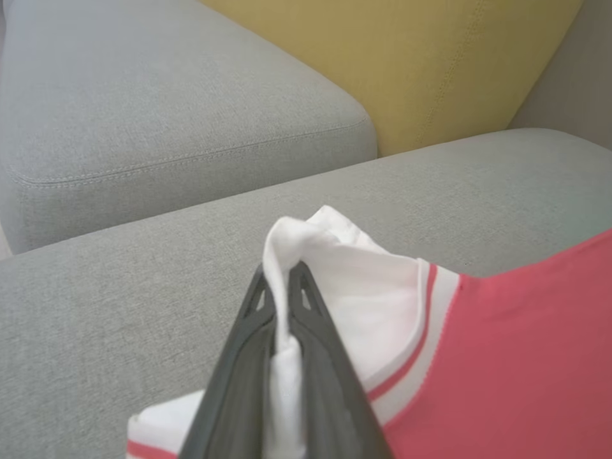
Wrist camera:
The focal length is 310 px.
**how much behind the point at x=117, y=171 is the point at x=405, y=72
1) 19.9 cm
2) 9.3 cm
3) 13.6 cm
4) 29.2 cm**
1

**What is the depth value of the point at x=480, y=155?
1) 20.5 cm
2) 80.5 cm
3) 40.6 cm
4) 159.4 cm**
3

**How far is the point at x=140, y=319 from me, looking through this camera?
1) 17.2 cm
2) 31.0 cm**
1

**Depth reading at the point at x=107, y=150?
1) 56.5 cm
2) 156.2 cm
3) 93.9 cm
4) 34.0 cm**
4

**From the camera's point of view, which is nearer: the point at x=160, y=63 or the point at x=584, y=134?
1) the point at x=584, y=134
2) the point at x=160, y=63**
2

